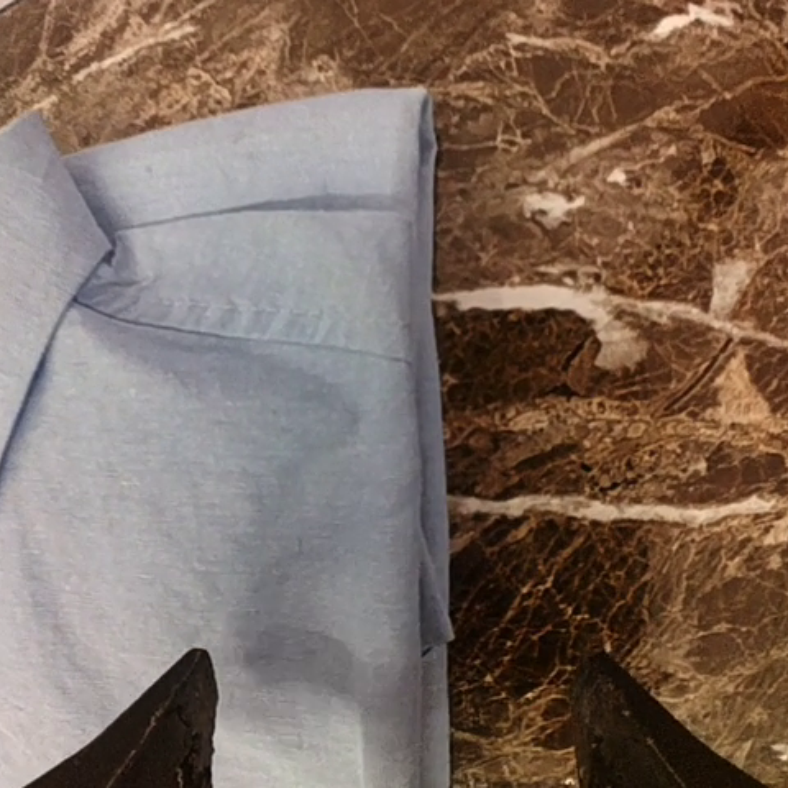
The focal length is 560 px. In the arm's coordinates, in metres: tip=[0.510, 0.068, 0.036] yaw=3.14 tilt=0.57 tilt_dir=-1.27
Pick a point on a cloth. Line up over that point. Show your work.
Cloth: at (161, 384)
Spot straight below the gripper: (394, 680)
Gap right in the picture ≈ -0.042 m
Gap up in the picture ≈ 0.054 m
Picture right, in the arm's axes = (cos(yaw), sin(yaw)) = (cos(3.14), sin(3.14)) = (-1.000, 0.002)
Picture up, in the arm's axes = (-sin(yaw), cos(yaw)) = (-0.002, -1.000)
Move = gap right · picture right + gap up · picture up = -0.042 · (-1.000, 0.002) + 0.054 · (-0.002, -1.000) = (0.042, -0.054) m
New position = tip + move = (0.510, 0.068) + (0.042, -0.054) = (0.552, 0.014) m
Distance to move = √(0.042² + (-0.054)²) = 0.068 m
Already lined up (within 0.02 m)? 0.068 ≥ 0.02, so no
